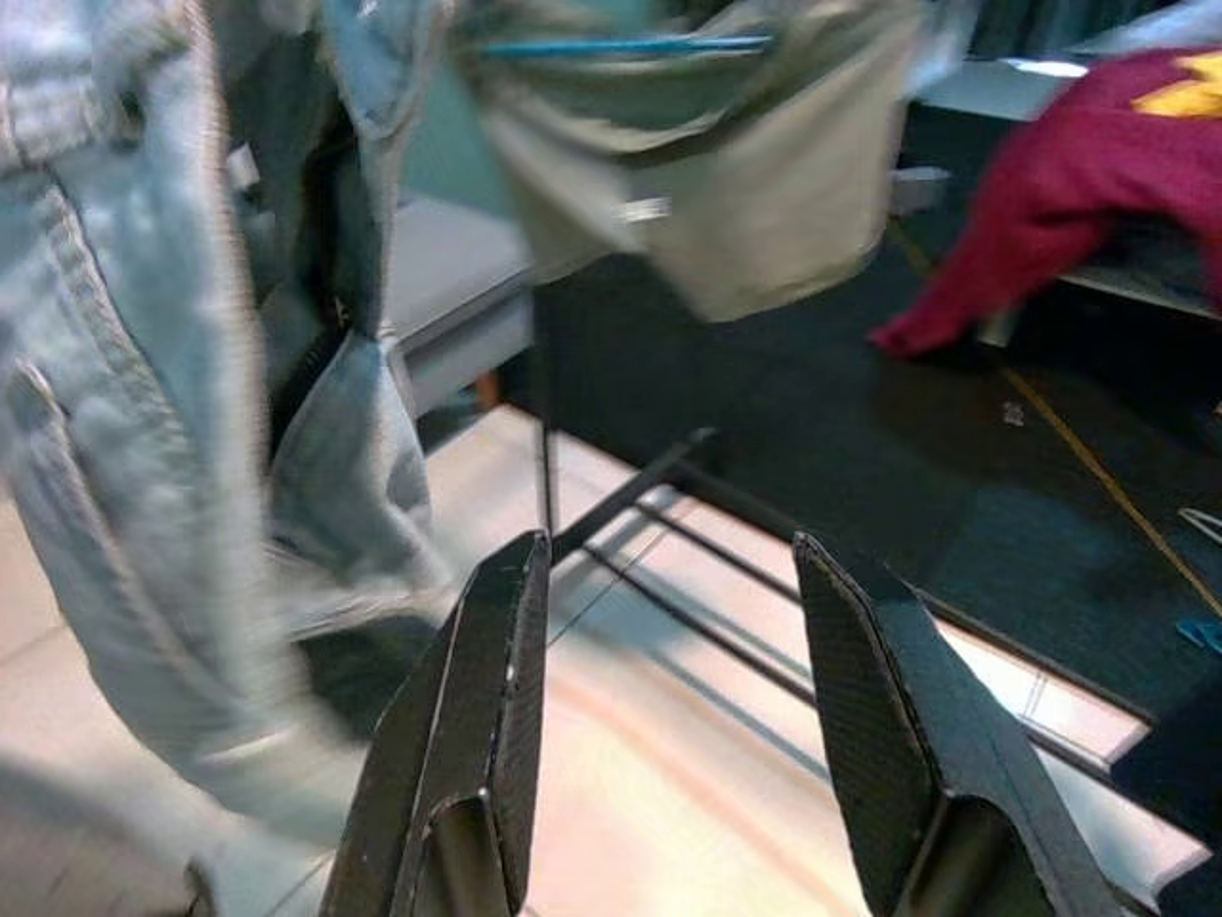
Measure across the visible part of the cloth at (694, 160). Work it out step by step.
Actual size: about 29.5 cm
Endpoints: (501, 160), (892, 160)
Size in the image = 892 - 501 = 391 px
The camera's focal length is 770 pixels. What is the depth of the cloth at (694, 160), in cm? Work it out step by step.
Distance = focal length * actual size / size in the image = 770 * 29.5 / 391 = 58.1 cm
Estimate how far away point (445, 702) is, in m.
0.077
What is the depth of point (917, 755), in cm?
7.1
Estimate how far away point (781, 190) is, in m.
0.573
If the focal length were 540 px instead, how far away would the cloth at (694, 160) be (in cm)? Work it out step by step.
Distance = focal length * actual size / size in the image = 540 * 29.5 / 391 = 40.7 cm
